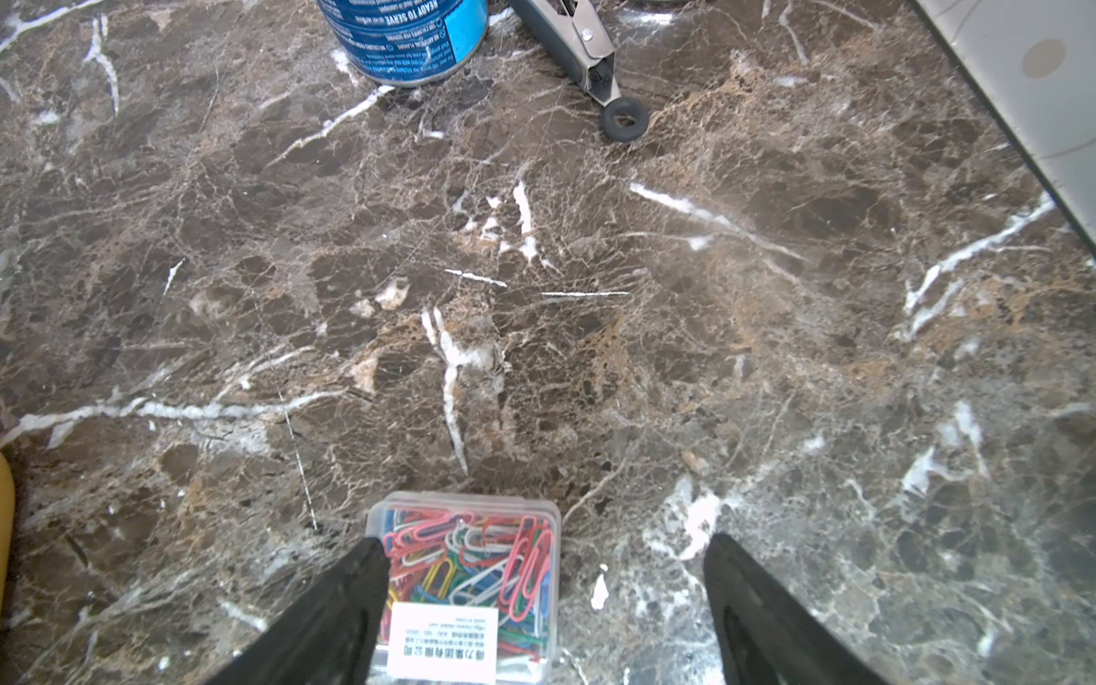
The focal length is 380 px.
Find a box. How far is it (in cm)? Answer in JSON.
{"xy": [458, 540], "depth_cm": 13.5}
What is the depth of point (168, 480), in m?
0.164
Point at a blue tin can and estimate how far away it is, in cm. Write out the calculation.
Position in the image: (409, 41)
Endpoints: (341, 43), (479, 43)
Apparent size = 479 - 341 = 138 px
Real size ≈ 6.8 cm
Depth = focal length * real size / apparent size = 380 * 6.8 / 138 = 18.7 cm
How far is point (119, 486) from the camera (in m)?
0.164
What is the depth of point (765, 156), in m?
0.189
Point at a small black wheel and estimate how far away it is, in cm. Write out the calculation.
Position in the image: (625, 117)
Endpoints: (601, 117), (648, 122)
Apparent size = sqrt((648 - 601)^2 + (122 - 117)^2) = 47 px
Real size ≈ 2.3 cm
Depth = focal length * real size / apparent size = 380 * 2.3 / 47 = 18.6 cm
